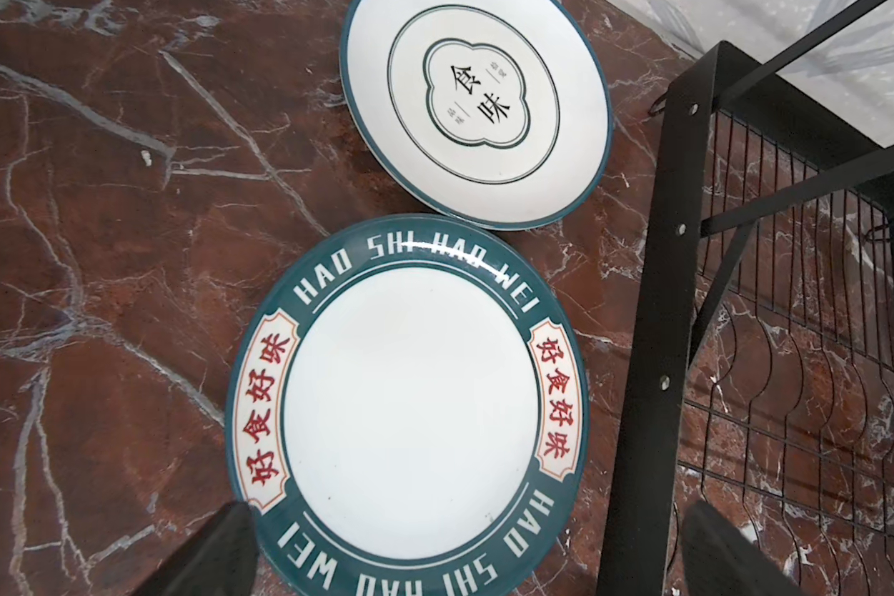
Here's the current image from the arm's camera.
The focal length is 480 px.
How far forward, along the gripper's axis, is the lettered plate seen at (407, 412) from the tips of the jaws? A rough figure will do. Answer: 14 cm.
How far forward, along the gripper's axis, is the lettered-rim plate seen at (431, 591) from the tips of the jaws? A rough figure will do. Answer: 8 cm.
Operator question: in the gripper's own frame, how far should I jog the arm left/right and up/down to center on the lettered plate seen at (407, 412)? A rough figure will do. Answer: It's 4 cm left and 11 cm down.
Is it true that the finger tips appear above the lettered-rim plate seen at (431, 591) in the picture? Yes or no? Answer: Yes.
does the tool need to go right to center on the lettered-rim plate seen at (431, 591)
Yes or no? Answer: No.
